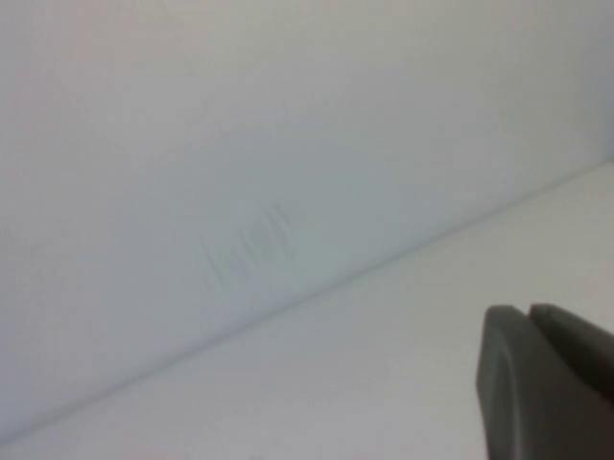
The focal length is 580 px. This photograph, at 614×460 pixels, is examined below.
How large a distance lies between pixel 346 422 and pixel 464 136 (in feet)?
1.16

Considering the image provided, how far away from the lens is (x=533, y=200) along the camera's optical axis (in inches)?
28.57

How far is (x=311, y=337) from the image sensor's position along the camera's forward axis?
0.66 meters

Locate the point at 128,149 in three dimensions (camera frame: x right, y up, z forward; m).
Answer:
(-0.179, 0.095, 0.590)

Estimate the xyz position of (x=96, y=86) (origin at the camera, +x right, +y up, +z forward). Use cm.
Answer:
(-19.9, 14.9, 56.1)

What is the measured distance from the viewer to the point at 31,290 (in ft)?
2.06

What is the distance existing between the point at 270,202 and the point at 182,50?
18.1 centimetres

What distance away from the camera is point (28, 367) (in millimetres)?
662

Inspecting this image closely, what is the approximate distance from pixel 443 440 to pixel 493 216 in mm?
365

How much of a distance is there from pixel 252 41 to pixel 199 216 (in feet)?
0.62

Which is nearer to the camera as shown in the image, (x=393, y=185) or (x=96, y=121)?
(x=96, y=121)

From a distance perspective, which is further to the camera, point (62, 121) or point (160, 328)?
point (160, 328)

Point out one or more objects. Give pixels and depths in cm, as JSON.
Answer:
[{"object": "bare table", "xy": [384, 384], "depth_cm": 52.4}]

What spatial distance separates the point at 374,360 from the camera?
0.56 metres

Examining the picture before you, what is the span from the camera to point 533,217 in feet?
2.27

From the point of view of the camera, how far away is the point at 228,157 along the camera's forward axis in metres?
0.61

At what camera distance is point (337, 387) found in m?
0.55
